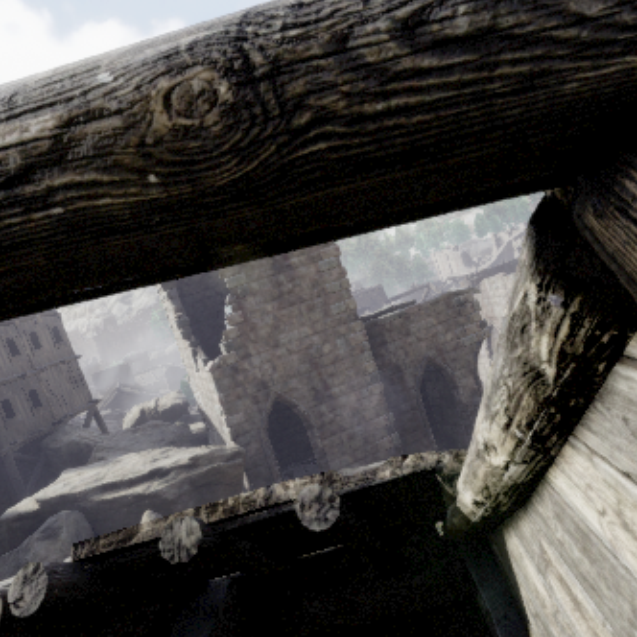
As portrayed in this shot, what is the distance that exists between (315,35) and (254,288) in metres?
21.0

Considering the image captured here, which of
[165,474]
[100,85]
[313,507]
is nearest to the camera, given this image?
[100,85]

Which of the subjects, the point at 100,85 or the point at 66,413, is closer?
the point at 100,85

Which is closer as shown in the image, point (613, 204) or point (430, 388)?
point (613, 204)

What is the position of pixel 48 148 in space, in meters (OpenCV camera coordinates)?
(-0.46, -0.29, 1.03)

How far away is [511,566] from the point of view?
3635 millimetres

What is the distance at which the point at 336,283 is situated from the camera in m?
22.9

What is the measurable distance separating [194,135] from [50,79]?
0.31 meters

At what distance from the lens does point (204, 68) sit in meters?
1.00

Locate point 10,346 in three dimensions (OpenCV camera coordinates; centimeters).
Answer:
(-1528, 139, 2970)

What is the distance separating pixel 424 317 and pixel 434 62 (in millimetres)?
24858

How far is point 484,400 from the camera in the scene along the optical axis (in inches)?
86.3

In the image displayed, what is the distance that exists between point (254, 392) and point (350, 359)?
3.86 metres

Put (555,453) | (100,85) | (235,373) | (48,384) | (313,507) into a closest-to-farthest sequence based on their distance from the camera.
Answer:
1. (100,85)
2. (555,453)
3. (313,507)
4. (235,373)
5. (48,384)

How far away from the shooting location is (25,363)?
2998 cm

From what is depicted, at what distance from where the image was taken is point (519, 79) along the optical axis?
36.3 inches

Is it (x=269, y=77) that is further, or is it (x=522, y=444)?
(x=522, y=444)

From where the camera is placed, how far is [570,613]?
7.77 feet

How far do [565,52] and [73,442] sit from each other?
29408 millimetres

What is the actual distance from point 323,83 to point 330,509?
10.5 feet

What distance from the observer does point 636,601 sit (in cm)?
160

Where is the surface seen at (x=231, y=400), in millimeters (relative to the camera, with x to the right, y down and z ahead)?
(-3103, 2859, 21304)

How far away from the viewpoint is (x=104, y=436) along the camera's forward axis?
2895 centimetres
